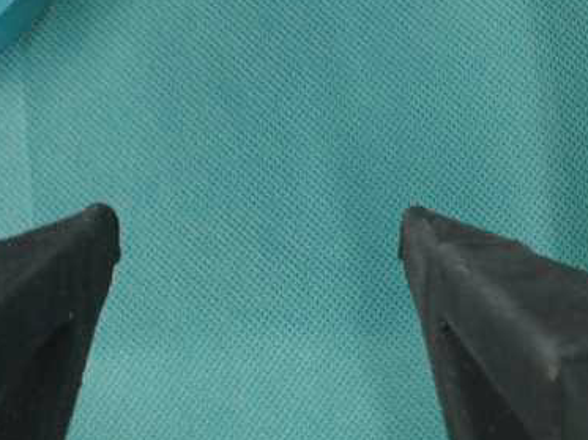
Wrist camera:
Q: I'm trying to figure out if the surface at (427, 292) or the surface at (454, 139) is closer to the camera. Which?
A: The surface at (427, 292).
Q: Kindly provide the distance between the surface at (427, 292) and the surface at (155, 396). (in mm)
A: 109 millimeters.
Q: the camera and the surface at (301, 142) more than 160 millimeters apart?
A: Yep.
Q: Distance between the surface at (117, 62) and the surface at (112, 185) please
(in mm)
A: 29 millimeters.
